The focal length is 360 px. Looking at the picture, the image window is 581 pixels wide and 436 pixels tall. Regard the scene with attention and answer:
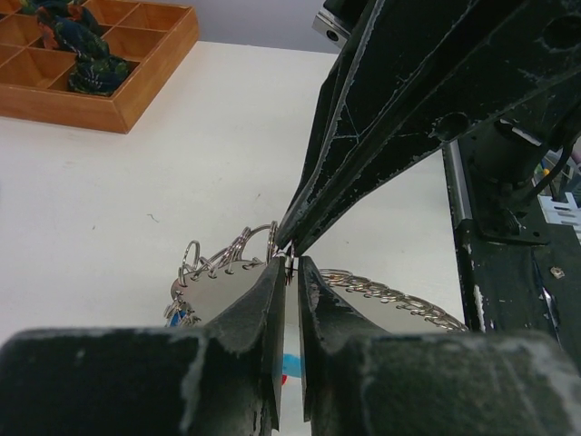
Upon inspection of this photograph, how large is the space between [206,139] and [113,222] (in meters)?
0.149

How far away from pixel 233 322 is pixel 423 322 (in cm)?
11.6

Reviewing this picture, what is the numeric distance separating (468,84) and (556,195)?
0.391 metres

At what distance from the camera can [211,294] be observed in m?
0.174

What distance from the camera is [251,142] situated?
43.5 centimetres

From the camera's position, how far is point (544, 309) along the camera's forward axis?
1.004ft

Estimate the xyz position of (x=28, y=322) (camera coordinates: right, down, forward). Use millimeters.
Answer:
(-223, 87, 292)

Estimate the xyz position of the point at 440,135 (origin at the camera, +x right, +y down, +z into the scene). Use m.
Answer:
(0.042, -0.024, 0.102)

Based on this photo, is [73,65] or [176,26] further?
[176,26]

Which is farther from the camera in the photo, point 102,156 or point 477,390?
point 102,156

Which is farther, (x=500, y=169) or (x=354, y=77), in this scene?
(x=500, y=169)

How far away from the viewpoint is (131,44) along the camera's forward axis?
1.703 feet

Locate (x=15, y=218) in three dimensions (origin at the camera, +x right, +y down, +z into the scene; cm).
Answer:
(-28.5, 0.1, 35.6)

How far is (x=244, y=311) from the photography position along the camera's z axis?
8.8cm

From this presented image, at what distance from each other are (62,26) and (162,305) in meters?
0.353

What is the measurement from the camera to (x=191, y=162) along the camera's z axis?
0.411 metres

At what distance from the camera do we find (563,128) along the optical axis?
300mm

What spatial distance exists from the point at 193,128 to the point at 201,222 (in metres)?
0.152

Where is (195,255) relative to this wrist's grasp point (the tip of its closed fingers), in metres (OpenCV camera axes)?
(-0.091, 0.016, 0.179)

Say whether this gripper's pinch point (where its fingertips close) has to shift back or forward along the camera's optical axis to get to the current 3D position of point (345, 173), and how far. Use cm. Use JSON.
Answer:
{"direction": "back", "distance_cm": 3.1}

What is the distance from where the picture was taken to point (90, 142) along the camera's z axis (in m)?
0.428

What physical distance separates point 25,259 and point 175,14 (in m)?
0.432

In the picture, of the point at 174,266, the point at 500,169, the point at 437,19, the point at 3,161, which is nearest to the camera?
the point at 437,19

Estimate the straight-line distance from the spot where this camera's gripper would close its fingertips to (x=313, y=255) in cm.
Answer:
19.2

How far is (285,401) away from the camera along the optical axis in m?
0.262

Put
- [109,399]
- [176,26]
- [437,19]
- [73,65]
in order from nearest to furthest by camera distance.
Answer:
[109,399] → [437,19] → [73,65] → [176,26]

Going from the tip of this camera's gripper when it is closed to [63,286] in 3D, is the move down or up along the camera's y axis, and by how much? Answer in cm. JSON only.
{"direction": "down", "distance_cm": 4.3}
